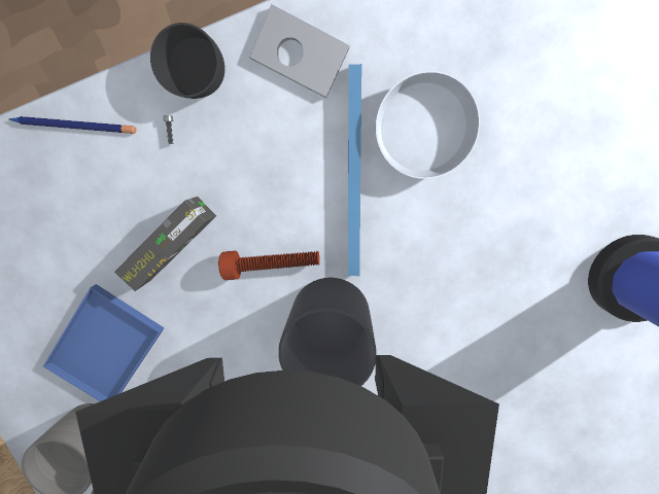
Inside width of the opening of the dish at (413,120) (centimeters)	9.4 centimetres
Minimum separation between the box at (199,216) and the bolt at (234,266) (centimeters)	3.2 centimetres
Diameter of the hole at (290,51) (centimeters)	2.5 centimetres
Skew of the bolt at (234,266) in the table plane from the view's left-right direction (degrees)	6 degrees
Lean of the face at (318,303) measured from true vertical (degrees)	0 degrees
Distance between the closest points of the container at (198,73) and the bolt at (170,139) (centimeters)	2.3 centimetres
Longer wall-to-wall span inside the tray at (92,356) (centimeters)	11.6 centimetres
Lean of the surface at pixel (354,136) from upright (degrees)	90 degrees
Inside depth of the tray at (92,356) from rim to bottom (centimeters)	1.0 centimetres
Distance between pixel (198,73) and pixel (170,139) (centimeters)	7.0 centimetres
